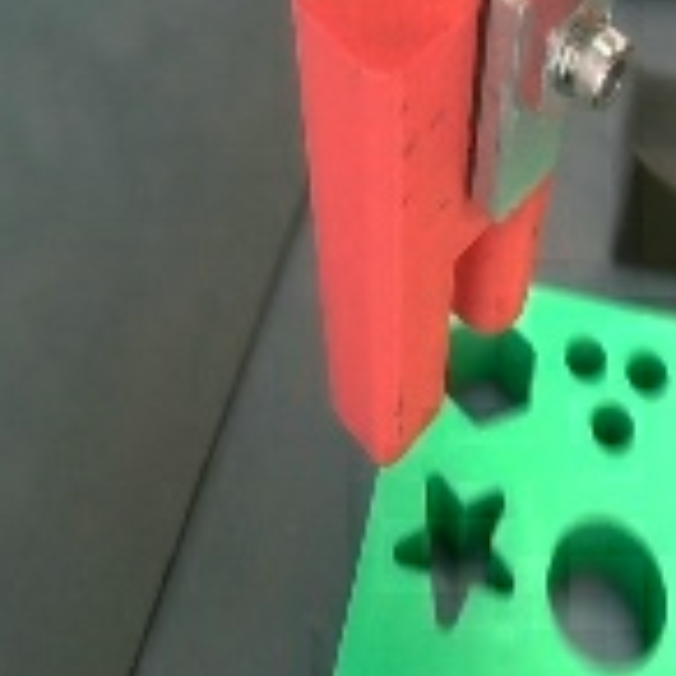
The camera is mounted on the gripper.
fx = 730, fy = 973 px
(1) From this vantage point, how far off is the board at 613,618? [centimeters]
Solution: 35.7 centimeters
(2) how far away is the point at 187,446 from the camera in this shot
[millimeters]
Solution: 416 millimeters
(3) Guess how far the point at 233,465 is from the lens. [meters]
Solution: 0.425 meters
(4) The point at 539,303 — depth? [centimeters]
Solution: 38.7 centimeters
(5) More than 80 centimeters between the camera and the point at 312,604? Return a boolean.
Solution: false
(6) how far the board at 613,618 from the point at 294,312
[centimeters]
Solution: 22.9 centimeters
